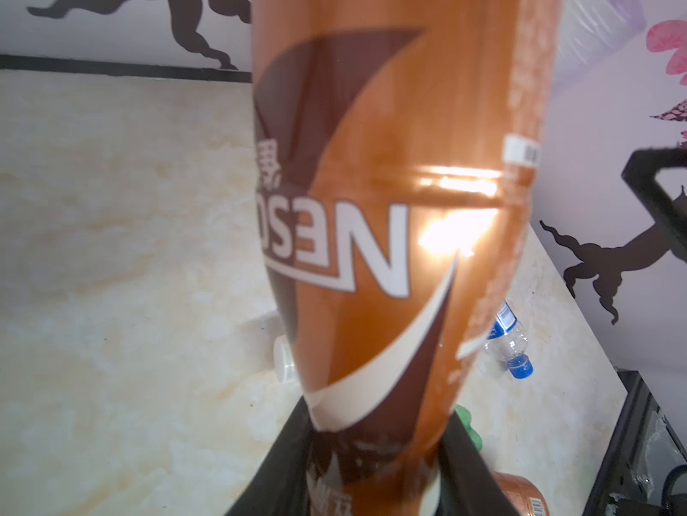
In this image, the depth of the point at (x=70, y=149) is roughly 11.4 in.
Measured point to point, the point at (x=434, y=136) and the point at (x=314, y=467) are 2.9 in apart.
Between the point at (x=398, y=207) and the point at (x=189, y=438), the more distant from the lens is the point at (x=189, y=438).
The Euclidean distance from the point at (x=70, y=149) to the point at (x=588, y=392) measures 30.8 in.
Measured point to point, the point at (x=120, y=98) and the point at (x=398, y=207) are 16.0 in apart.
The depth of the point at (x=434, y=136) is 1.5 in.
